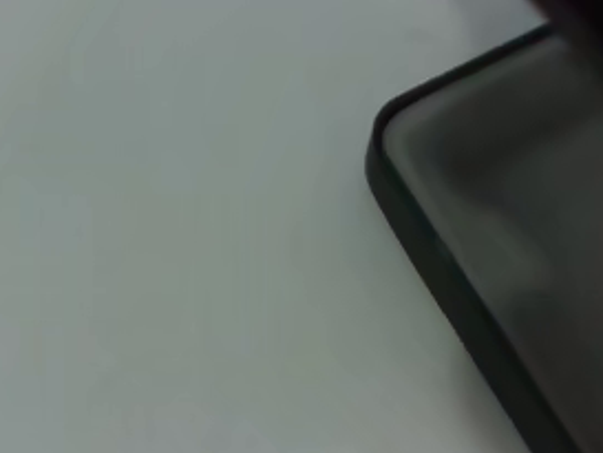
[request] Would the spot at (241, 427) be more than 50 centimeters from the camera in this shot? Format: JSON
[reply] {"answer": false}
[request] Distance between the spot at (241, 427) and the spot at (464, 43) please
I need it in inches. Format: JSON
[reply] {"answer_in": 3.0}
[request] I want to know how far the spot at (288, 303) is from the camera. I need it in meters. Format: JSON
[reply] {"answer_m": 0.214}
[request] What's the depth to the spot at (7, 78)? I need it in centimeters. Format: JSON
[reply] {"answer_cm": 22.3}
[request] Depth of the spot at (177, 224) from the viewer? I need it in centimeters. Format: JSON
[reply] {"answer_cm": 21.7}
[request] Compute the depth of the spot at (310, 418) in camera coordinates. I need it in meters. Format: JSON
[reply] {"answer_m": 0.209}
